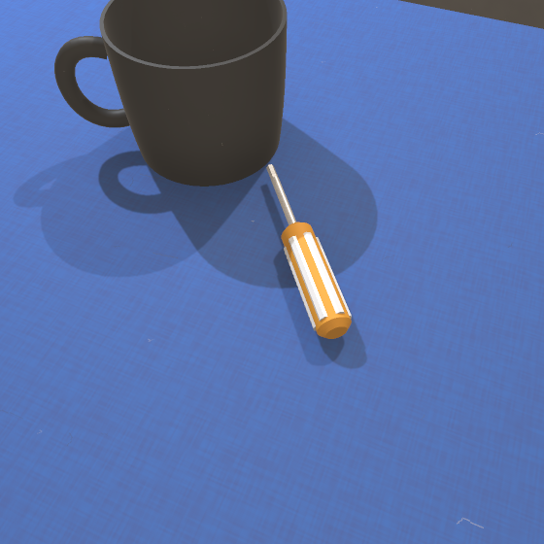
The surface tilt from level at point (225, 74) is 90°.
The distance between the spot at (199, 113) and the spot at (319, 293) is 0.10 meters.
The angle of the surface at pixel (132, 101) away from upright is 1°.
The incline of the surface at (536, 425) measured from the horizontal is 0°.
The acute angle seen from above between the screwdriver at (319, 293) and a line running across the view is 74°.
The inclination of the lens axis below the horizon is 55°.
